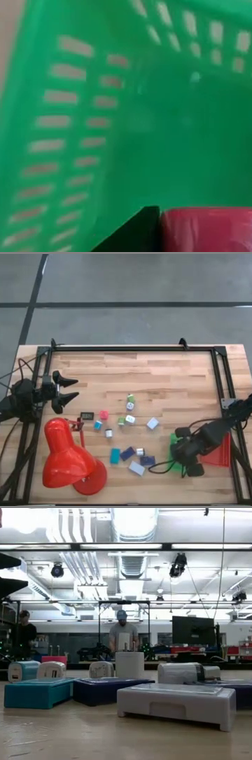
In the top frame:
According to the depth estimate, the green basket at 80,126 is 134 mm from the camera.
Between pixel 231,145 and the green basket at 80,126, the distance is 53 mm.
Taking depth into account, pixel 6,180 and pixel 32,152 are 10 mm apart.
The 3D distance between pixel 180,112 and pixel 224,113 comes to 16 mm.
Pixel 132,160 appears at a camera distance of 150 mm.
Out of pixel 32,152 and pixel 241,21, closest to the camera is pixel 241,21.
